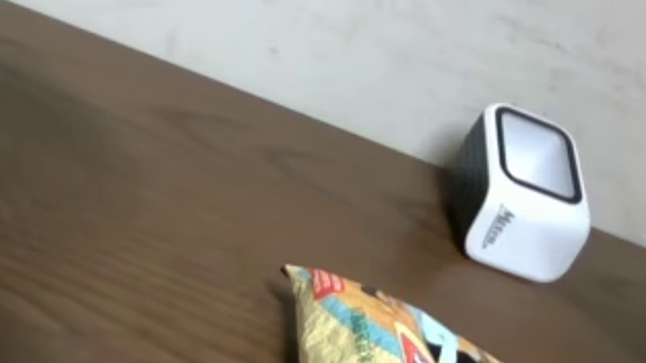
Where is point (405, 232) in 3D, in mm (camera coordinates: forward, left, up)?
(527, -61, -40)

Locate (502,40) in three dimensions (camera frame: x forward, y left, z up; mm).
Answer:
(603, -149, 119)

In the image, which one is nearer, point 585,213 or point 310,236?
point 310,236

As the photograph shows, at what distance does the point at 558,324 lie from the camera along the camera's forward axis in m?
0.509

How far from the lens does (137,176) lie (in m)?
0.434

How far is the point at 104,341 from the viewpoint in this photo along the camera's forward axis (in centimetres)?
30.9

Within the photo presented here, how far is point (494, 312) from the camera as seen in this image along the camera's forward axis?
0.484 metres

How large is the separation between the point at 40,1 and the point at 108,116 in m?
0.175

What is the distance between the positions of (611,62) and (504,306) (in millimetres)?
251

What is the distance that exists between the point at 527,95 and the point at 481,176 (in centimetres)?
13.4

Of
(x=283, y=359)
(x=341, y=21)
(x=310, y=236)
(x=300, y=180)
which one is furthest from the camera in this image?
(x=341, y=21)

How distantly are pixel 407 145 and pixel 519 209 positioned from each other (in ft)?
0.537

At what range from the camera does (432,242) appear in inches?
20.94

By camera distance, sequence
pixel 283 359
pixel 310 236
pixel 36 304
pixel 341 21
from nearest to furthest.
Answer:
1. pixel 36 304
2. pixel 283 359
3. pixel 310 236
4. pixel 341 21

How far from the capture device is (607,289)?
23.44 inches

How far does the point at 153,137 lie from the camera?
0.485 meters

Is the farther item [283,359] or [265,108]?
[265,108]

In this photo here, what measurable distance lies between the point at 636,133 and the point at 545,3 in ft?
0.509

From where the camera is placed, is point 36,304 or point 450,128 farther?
point 450,128

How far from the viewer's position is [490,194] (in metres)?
0.509

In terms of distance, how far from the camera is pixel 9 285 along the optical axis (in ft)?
1.018

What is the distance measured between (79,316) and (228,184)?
17.9 centimetres

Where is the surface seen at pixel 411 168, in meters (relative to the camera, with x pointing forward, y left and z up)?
(0.633, -0.078, 0.011)
